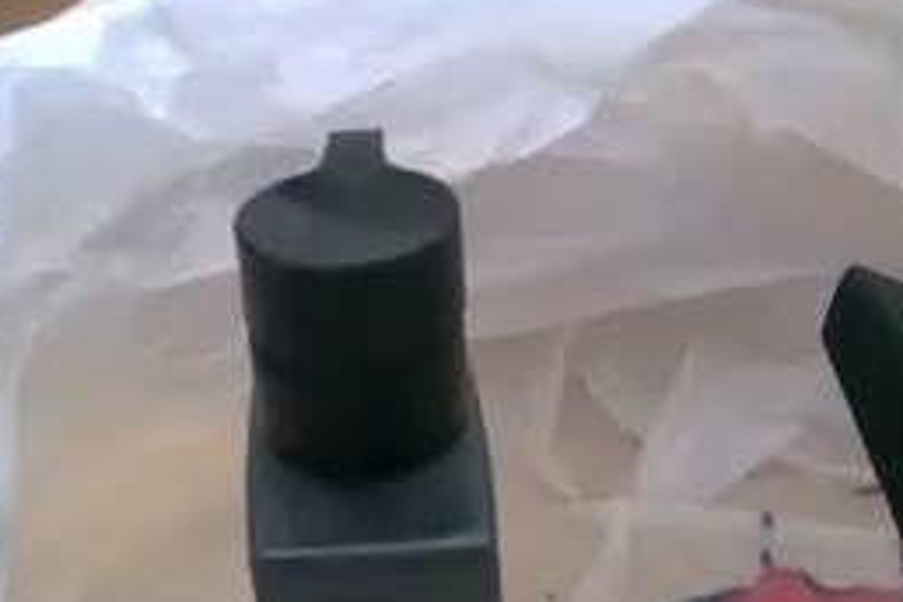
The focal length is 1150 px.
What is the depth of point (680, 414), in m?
0.300
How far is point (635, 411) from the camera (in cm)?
30.5
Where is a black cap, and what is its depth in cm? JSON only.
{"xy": [348, 232], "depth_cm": 14.8}
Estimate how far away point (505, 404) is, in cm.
31.0
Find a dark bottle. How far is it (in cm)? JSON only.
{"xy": [369, 449], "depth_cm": 15.4}
